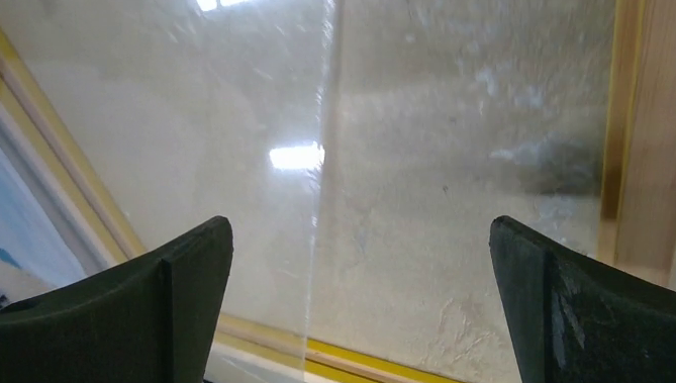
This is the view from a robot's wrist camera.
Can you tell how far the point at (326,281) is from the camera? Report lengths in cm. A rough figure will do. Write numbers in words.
twenty-five centimetres
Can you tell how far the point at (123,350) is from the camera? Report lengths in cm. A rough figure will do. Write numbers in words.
nine centimetres
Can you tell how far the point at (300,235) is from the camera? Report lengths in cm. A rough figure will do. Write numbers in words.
twenty-three centimetres
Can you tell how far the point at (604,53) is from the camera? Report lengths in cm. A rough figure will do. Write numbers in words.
eleven centimetres
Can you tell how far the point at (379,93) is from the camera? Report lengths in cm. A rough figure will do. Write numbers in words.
sixteen centimetres
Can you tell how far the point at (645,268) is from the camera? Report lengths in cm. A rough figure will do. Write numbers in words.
fourteen centimetres
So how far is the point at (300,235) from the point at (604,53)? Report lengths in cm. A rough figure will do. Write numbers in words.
sixteen centimetres
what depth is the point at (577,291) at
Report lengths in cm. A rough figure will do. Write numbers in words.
nine centimetres
